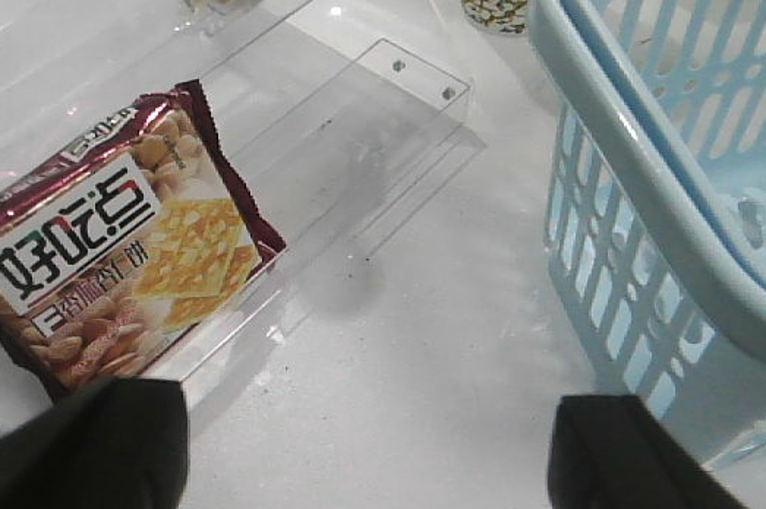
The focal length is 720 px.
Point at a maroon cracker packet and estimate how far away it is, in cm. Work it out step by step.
Position in the image: (135, 236)
Edges: (46, 161), (174, 342)
Size in pixels = √((174 − 46)² + (342 − 161)²) = 222 px
Actual size ≈ 11.0 cm
Depth = focal length × actual size ÷ size in pixels = 720 × 11.0 ÷ 222 = 35.7 cm
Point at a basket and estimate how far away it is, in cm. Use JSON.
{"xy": [694, 62], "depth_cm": 38.0}
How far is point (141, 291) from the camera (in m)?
0.352
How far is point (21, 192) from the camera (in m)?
0.310
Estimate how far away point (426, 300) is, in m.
0.424
